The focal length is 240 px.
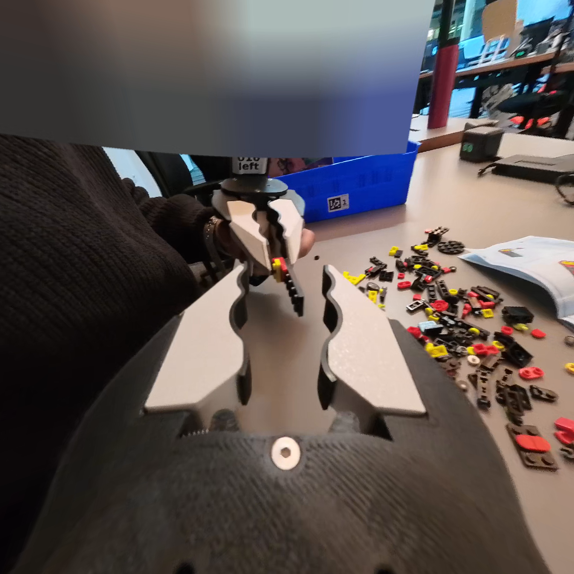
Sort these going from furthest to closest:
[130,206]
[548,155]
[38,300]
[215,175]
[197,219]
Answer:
[215,175]
[548,155]
[197,219]
[130,206]
[38,300]

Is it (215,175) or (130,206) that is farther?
(215,175)

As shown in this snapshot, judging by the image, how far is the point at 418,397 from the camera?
64mm

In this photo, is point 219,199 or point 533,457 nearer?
point 533,457

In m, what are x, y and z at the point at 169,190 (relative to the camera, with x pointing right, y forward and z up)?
(-0.447, 0.913, 0.367)

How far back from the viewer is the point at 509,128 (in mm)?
2283

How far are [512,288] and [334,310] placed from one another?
0.886ft

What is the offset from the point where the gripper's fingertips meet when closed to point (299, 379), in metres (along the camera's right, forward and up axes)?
(0.012, 0.075, -0.102)

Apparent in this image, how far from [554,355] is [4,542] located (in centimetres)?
38.1

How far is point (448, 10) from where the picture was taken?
1102 mm

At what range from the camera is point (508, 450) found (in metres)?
0.156

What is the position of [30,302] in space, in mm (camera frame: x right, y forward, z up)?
(-150, 140, -9)

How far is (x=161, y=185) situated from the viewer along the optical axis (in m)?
0.886

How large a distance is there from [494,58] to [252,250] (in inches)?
116.81

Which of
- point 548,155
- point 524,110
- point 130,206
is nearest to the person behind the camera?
point 130,206

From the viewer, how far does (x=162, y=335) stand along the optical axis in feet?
0.272

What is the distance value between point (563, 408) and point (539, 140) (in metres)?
0.737

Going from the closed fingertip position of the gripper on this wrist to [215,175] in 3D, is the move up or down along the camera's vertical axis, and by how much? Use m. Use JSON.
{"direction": "up", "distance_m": 0.476}

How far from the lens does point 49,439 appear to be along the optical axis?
147 mm

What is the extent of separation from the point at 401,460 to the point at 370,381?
0.021 m

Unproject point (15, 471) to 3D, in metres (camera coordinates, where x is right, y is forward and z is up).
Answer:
(-0.150, 0.133, -0.102)

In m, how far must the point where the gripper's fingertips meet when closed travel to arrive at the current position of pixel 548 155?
0.705

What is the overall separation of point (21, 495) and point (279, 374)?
17.7cm

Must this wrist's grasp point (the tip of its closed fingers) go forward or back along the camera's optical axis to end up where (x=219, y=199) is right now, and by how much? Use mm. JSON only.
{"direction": "forward", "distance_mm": 85}

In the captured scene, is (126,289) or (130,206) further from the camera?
(130,206)

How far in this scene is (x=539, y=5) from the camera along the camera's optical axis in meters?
4.373

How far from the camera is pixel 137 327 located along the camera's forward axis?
213 millimetres
